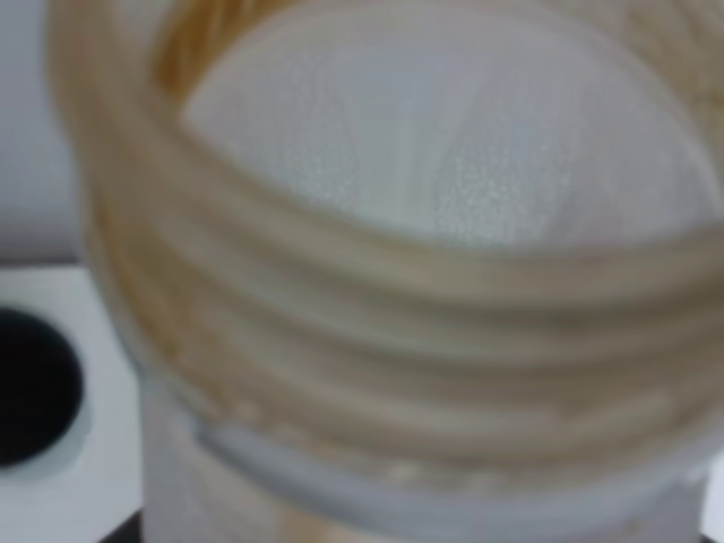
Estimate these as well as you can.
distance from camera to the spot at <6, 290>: 36.6 centimetres.
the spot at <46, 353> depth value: 36.1 centimetres.
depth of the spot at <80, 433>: 35.1 centimetres.
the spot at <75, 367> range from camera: 36.2 centimetres.
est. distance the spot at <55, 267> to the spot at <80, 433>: 9.2 centimetres.
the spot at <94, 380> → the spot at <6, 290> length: 6.7 centimetres.
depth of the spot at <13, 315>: 36.3 centimetres.
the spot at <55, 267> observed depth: 37.8 centimetres.
